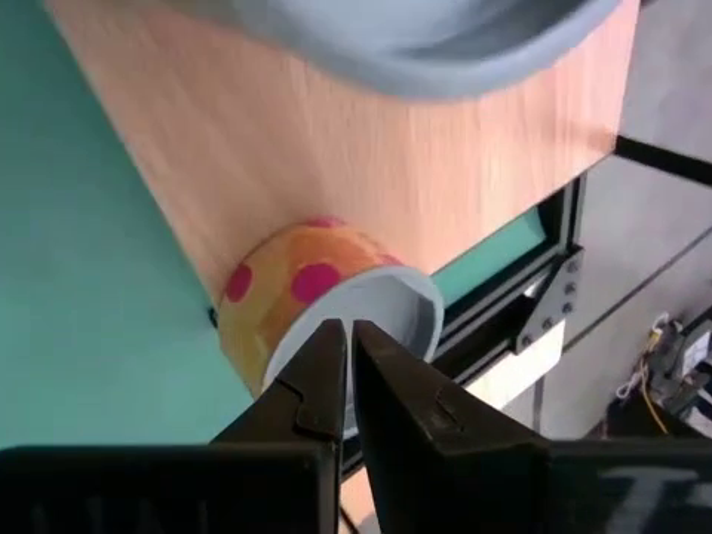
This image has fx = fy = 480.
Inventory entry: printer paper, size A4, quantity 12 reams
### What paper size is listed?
A4

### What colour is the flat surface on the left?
Green

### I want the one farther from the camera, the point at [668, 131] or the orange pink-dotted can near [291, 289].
the point at [668, 131]

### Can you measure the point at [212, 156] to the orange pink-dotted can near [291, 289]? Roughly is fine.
41 millimetres

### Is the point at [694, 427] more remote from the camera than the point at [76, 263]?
yes

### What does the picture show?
A dark gripper is at a spotted, cup-like container lying on its side on a wooden board, with a grey dish-like object above and a green surface to the left.

